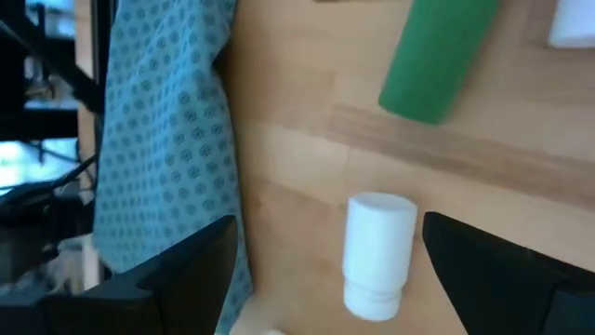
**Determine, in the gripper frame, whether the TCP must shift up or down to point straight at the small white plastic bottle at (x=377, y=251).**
Down

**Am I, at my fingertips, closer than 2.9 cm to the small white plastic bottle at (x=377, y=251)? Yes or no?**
No

